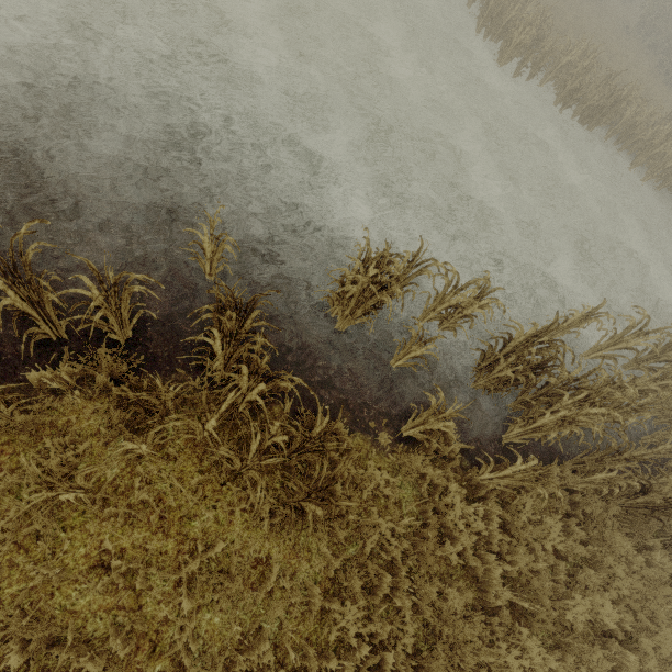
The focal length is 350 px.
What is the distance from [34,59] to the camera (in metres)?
6.48

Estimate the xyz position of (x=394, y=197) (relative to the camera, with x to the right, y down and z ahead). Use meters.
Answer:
(1.44, -3.42, 8.68)

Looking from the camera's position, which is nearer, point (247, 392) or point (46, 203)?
point (247, 392)

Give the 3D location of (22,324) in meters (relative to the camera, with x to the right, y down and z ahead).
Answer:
(-4.04, -0.15, 4.51)

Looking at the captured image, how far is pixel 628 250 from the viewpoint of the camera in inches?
471

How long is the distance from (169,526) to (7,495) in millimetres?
1699

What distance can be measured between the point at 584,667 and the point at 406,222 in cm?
829

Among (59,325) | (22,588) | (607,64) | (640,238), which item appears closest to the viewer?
(22,588)

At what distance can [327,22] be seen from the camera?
1139 cm

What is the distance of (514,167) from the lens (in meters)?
11.7

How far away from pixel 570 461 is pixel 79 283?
29.0 feet

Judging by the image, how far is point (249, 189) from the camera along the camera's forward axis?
23.0ft

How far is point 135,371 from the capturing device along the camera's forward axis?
4742 millimetres

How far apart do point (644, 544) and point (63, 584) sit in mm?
9099

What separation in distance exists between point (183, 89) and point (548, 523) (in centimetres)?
1076

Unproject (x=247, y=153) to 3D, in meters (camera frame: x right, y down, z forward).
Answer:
(-1.87, -3.86, 7.45)

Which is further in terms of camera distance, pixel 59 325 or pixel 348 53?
pixel 348 53

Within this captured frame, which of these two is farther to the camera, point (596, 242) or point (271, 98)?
point (596, 242)

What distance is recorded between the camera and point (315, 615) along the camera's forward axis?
398cm

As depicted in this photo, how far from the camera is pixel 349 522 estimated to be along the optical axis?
15.9 feet

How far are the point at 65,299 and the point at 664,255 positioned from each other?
58.3ft

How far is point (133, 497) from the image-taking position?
414cm

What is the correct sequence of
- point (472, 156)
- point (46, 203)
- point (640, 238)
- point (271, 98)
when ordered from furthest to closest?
point (640, 238)
point (472, 156)
point (271, 98)
point (46, 203)
